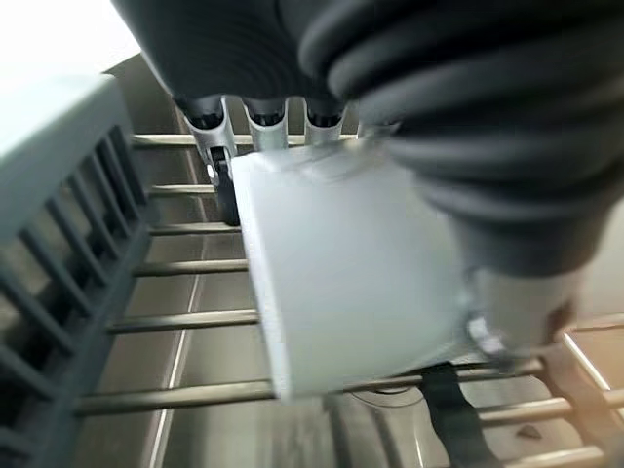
Input: whether the surface at (541, 314) is farther from the viewer than the surface at (609, 168)
Answer yes or no.
Output: Yes.
Input: Tell me how far into the scene the surface at (471, 187) sits, measured from the camera. (in metres) A rough figure will do. Number only.
Output: 0.06
Input: As seen in the photo, which lies farther from the camera: the surface at (480, 222) or the surface at (267, 97)?
Output: surface at (267, 97)
Input: More than 0.029 m between the camera and the surface at (559, 279)? Answer yes or no.
Output: Yes.
